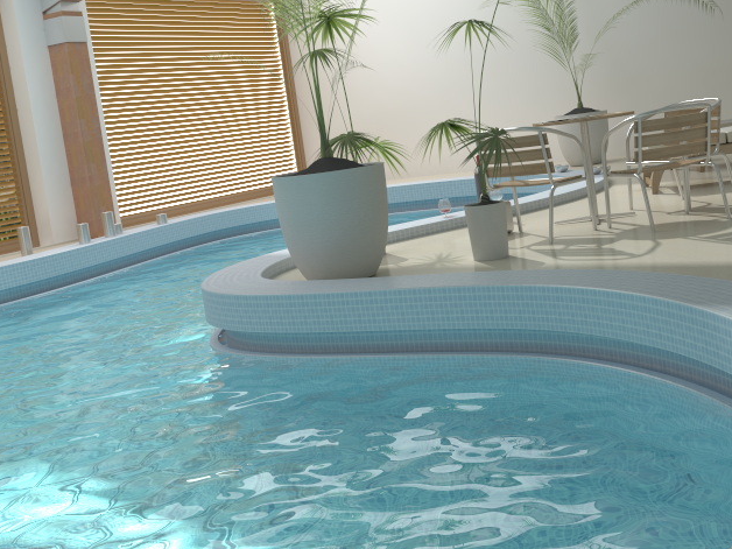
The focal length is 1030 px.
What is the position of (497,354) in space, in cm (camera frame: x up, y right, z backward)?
(-37, 60, -476)

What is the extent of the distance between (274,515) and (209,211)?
376 inches

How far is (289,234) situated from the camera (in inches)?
231

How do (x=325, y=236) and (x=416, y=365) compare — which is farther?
(x=325, y=236)

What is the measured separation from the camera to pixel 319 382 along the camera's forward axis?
15.6 ft

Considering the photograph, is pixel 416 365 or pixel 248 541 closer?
pixel 248 541

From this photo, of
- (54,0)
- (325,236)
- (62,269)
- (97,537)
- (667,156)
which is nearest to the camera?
(97,537)

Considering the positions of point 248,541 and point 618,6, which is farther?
point 618,6

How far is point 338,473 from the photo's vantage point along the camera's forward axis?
3.49m

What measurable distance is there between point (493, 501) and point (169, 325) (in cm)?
417

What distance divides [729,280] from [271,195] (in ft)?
37.1

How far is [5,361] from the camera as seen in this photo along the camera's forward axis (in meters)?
6.41

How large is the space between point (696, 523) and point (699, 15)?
11.1 m

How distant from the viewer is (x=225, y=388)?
16.1ft

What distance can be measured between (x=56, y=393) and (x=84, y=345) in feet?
4.17

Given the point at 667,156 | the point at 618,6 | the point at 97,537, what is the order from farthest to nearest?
1. the point at 618,6
2. the point at 667,156
3. the point at 97,537

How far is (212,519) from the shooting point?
3248 millimetres

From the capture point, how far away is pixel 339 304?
514cm

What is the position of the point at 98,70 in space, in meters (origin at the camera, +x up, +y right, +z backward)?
(2.52, -3.30, -12.77)

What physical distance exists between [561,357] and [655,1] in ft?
31.4

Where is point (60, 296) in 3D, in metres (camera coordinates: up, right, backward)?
(-0.19, -2.66, -9.15)

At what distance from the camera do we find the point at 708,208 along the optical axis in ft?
22.8

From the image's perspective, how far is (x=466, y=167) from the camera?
14.7 meters
